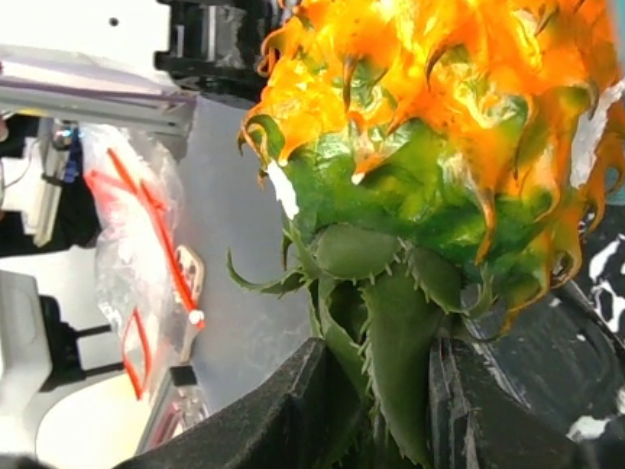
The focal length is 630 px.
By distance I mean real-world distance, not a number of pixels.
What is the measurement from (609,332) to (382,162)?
253 mm

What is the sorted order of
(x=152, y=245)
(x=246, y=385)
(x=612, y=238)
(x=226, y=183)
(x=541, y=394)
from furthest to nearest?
(x=152, y=245) → (x=226, y=183) → (x=246, y=385) → (x=541, y=394) → (x=612, y=238)

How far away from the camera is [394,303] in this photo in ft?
0.438

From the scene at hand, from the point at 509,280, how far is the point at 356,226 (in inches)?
1.39

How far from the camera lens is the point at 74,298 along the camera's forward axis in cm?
225.2

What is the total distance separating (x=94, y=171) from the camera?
3.630 ft

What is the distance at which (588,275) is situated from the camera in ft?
1.100

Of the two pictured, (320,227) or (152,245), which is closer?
(320,227)

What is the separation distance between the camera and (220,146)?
2.588 ft

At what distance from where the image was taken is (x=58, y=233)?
1.546 meters

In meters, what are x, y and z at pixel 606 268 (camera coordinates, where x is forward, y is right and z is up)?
(0.325, 0.162, -0.018)

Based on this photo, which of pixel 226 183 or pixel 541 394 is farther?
pixel 226 183

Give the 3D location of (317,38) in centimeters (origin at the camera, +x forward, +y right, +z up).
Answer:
(14.1, 0.2, 4.3)

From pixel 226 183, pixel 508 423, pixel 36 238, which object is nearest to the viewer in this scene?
pixel 508 423

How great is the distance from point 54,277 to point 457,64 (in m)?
2.286

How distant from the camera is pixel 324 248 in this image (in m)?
0.139

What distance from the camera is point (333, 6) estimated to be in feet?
0.458

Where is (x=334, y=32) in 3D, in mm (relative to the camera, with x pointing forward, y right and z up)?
(137, 5, 43)

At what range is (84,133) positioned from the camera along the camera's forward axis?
45.73 inches

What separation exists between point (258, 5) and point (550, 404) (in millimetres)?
352

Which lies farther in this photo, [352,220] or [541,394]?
[541,394]

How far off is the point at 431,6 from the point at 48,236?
4.958ft

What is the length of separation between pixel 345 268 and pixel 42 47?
16.41 inches
